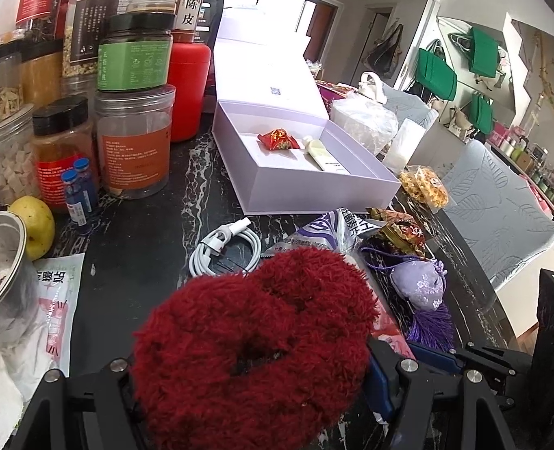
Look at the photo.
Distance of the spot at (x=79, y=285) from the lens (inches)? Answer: The depth is 5.7 in.
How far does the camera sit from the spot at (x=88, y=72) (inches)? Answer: The camera is 6.4 in from the spot at (x=88, y=72).
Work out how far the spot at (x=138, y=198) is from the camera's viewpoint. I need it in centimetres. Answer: The camera is 23.5 cm from the spot at (x=138, y=198).
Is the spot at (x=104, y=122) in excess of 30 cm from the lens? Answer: no
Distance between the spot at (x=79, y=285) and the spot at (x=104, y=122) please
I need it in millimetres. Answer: The distance is about 144 mm.
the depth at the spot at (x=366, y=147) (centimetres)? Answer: Roughly 46.0 cm.
